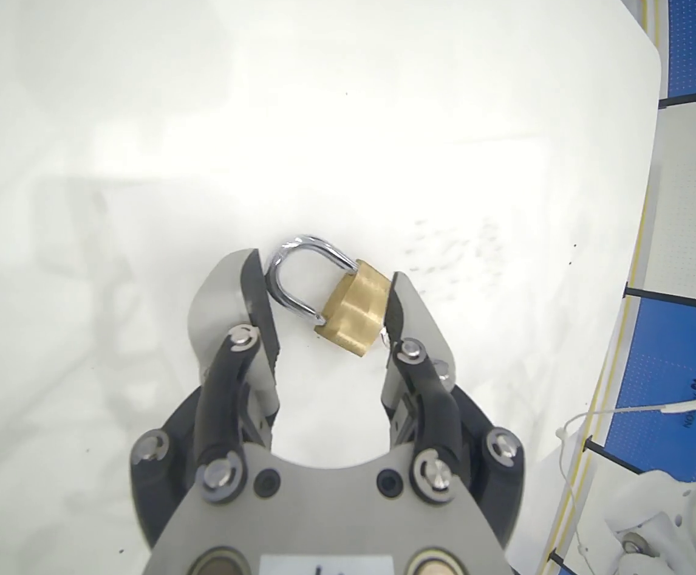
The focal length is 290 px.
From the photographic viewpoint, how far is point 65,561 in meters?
0.121

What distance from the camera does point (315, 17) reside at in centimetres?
12.4

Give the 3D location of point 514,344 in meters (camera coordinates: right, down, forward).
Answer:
(0.159, 0.054, 0.281)

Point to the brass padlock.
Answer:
(354, 316)

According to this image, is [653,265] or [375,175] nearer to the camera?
[375,175]

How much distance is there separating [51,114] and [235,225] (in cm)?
7.3

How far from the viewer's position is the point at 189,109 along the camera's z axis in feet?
0.357

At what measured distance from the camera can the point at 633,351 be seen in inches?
94.31

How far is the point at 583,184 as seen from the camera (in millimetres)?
286

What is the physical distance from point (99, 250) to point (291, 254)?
0.078 m

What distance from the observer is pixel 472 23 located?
0.169 m

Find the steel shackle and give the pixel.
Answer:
[288, 265]

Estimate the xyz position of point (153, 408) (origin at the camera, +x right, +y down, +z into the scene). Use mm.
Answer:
(-90, 56, 128)

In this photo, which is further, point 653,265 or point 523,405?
point 653,265

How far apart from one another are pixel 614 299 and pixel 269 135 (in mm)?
538

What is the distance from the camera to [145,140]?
104 millimetres

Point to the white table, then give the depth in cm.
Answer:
[201, 113], 11.1 cm

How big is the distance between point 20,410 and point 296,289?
12.5 centimetres

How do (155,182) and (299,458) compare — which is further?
(299,458)

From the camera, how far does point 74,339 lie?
0.348ft
